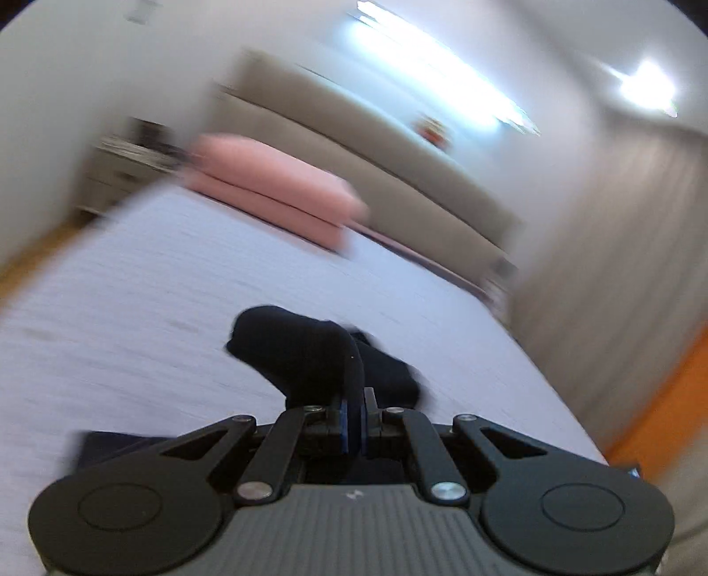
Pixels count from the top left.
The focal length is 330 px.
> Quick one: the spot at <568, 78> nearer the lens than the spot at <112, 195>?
no
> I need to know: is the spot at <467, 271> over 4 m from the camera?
no
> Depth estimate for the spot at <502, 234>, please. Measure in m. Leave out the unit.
1.93
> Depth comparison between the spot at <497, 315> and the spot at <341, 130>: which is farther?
spot at <497, 315>
